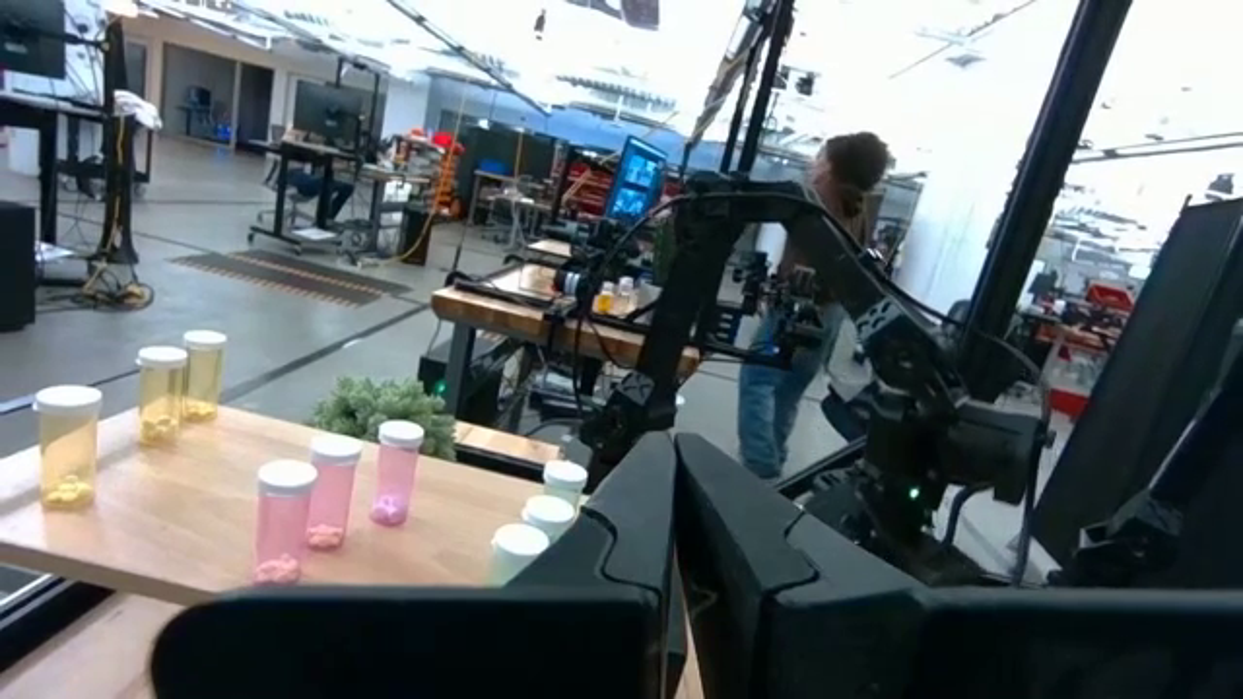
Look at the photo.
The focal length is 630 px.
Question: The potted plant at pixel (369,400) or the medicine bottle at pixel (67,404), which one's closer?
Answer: the medicine bottle

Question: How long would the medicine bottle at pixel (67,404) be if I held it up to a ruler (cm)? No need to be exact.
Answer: Looks like 7 centimetres.

